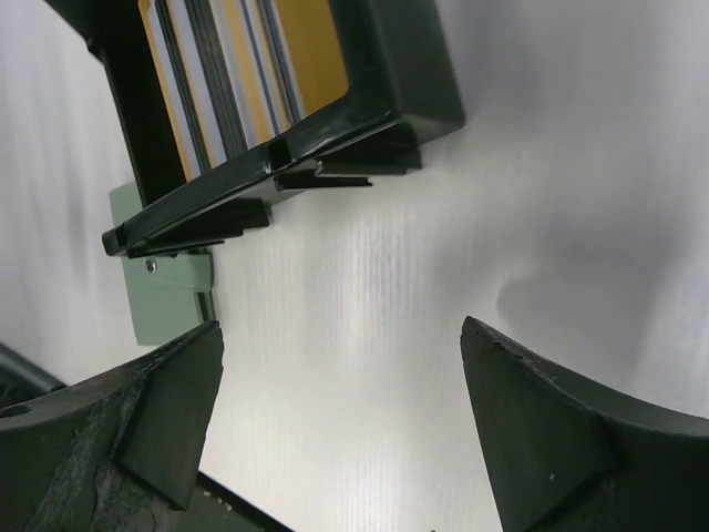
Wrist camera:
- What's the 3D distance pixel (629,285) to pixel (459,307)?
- Approximately 6.0 centimeters.
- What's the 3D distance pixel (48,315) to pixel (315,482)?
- Approximately 33.7 centimeters.
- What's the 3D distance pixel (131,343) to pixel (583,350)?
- Approximately 31.5 centimeters.
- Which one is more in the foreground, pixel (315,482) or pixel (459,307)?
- The nearer one is pixel (459,307).
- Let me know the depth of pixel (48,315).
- 42.0 centimeters or so.
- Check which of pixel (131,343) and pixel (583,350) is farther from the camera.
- Pixel (131,343) is the more distant one.
